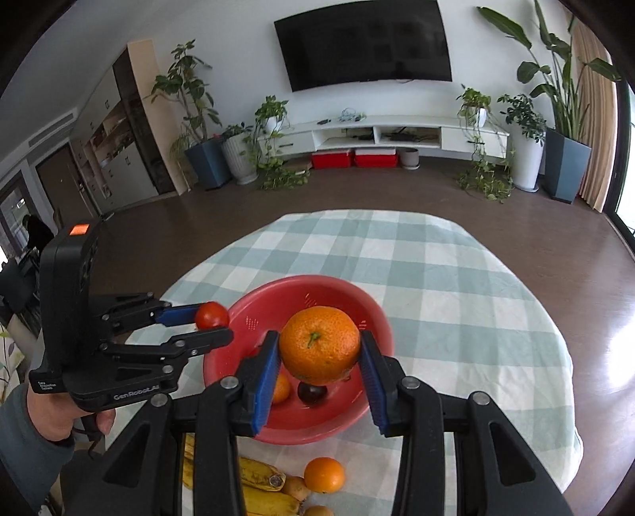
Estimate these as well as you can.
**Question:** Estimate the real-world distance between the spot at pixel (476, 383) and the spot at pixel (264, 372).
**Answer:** About 239 millimetres.

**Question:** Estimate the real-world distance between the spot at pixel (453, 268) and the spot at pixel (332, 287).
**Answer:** About 196 millimetres.

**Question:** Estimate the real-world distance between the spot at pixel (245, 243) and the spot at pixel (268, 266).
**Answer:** About 108 millimetres.

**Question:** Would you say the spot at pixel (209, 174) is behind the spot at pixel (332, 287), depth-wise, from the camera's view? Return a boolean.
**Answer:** True

